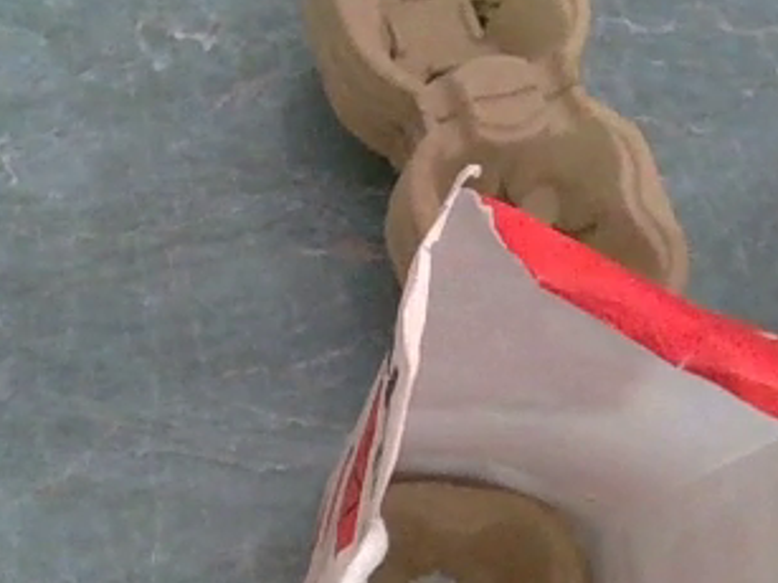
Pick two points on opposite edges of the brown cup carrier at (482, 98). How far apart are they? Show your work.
Actual size ≈ 9.4 cm
Endpoints: (365, 144), (580, 60)
Apparent size = √((580 - 365)² + (144 - 60)²) = 231 px
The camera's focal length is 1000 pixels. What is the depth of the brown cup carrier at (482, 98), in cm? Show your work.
Distance = focal length · actual size / apparent size = 1000 · 9.4 / 231 = 40.7 cm
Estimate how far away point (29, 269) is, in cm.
41.9
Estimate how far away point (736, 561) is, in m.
0.285
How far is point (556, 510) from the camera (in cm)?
40.3
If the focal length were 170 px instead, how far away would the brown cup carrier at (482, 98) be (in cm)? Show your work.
Distance = focal length · actual size / apparent size = 170 · 9.4 / 231 = 6.9 cm
